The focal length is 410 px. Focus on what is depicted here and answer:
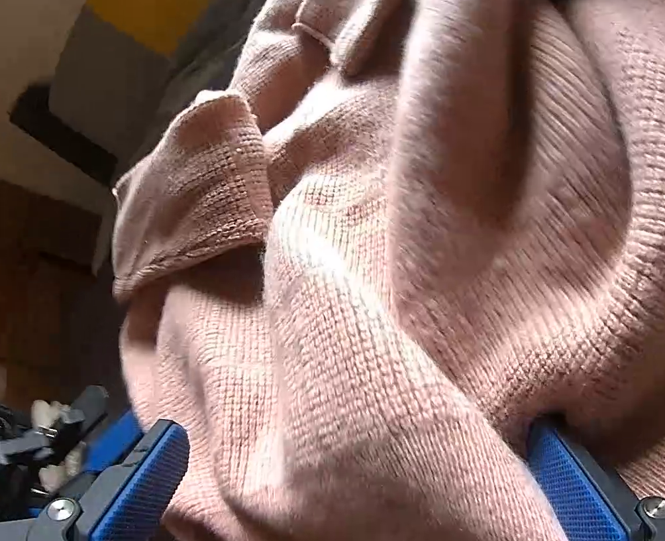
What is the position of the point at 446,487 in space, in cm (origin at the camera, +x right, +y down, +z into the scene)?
(2.6, 5.0, 8.1)

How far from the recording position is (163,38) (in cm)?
79.7

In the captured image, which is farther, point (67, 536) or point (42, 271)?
point (42, 271)

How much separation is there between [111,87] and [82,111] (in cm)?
12.0

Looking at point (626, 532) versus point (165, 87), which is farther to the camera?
point (165, 87)

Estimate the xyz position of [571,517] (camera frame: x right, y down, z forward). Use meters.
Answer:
(0.056, 0.058, 0.071)

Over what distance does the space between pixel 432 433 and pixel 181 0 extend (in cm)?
100.1

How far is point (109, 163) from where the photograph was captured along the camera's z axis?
101.6 centimetres

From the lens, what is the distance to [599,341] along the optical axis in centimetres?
7.8

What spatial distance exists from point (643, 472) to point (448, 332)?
7.0 cm

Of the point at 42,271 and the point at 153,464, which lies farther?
the point at 42,271

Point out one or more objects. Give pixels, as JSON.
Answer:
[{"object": "sweater", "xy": [489, 266]}]

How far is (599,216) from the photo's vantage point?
0.278 feet

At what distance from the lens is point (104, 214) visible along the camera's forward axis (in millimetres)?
995

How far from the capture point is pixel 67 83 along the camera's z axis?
835mm

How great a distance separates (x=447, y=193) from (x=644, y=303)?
0.060 m

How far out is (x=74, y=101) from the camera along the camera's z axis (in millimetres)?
872

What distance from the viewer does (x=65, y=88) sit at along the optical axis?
2.767 feet
